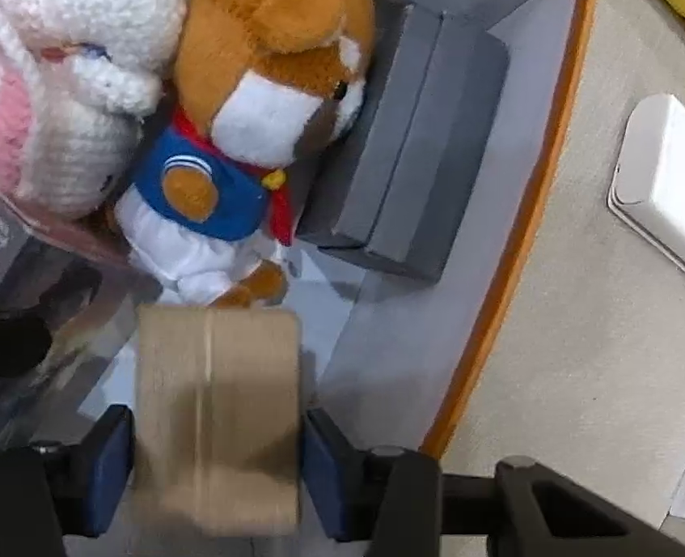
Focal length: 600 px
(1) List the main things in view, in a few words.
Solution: Gripper, brown box, plush toys, grey box, clear plastic packaging, storage bin, white object
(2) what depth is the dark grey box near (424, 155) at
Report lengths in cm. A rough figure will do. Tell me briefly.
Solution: 16 cm, roughly.
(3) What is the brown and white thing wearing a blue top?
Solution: It is a plush toy animal, which looks like a dog.
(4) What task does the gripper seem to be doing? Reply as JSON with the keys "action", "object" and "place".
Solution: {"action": "putting in or taking out", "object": "small brown box", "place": "open storage bin"}
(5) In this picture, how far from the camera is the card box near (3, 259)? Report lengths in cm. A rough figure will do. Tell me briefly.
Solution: Estimated at 13 cm.
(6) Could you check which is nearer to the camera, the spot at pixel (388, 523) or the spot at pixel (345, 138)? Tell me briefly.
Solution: The spot at pixel (388, 523) is the nearer one.
